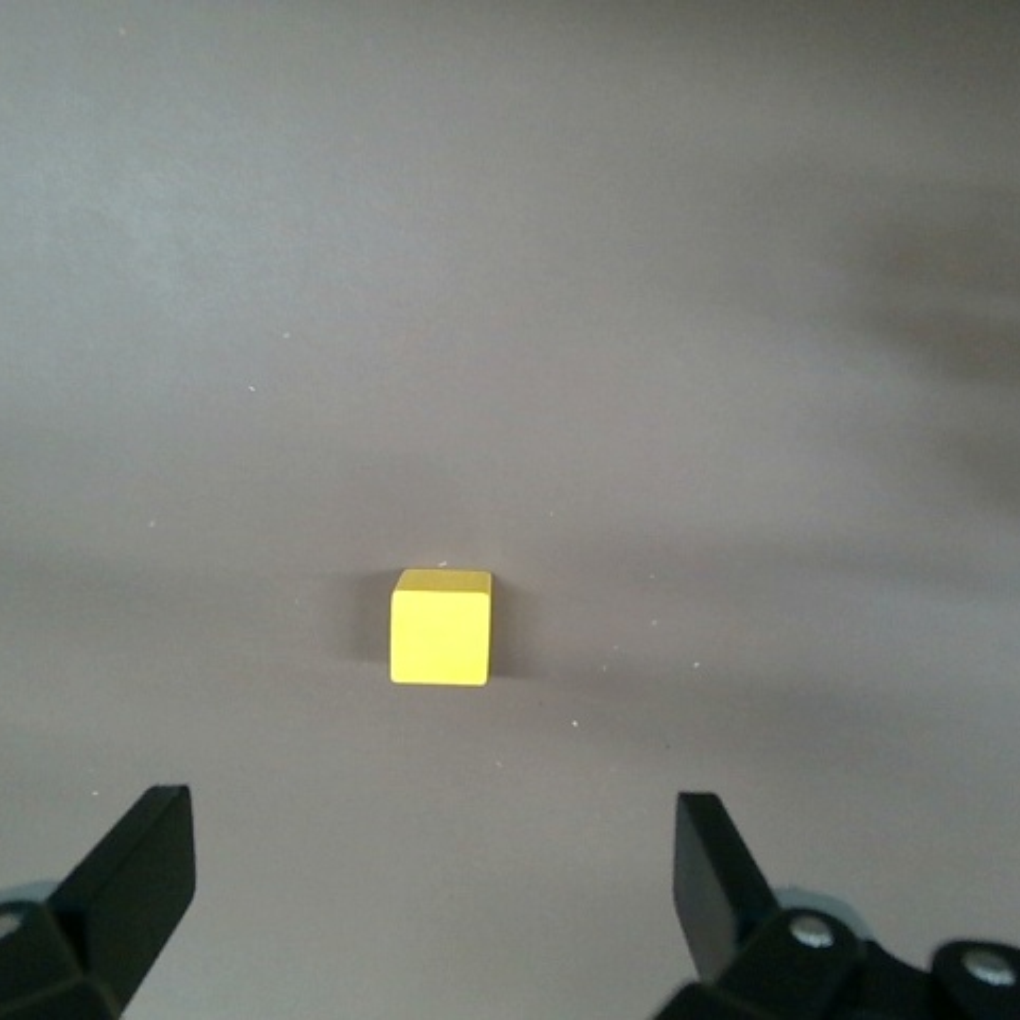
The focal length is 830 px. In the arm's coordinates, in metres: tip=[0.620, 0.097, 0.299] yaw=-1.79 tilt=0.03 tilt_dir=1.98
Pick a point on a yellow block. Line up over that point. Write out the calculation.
Yellow block: pixel (440, 630)
Spot straight below the gripper: (483, 549)
Gap right in the image ≈ -0.020 m
Gap up in the image ≈ -0.032 m
Image right, in the arm's axes = (cos(yaw), sin(yaw)) = (cos(-1.79), sin(-1.79)) = (-0.217, -0.976)
Image up, in the arm's axes = (-sin(yaw), cos(yaw)) = (0.976, -0.217)
Move = gap right · image right + gap up · image up = -0.020 · (-0.217, -0.976) + (-0.032) · (0.976, -0.217) = (-0.027, 0.026) m
Goal = tip + move = (0.620, 0.097) + (-0.027, 0.026) = (0.593, 0.123) m
Length of the move = √((-0.027)² + 0.026²) = 0.037 m
Lined up to begin with (within 0.02 m)? 0.037 ≥ 0.02, so no
